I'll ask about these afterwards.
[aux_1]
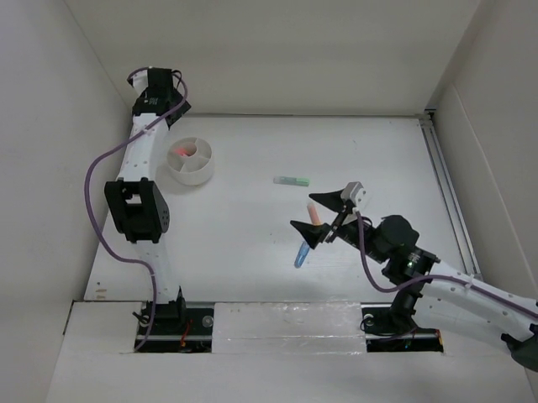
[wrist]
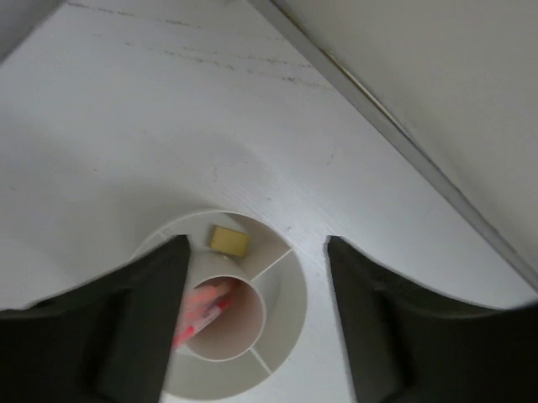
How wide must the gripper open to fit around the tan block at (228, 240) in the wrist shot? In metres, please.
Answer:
0.023 m
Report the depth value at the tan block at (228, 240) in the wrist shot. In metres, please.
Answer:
0.305 m
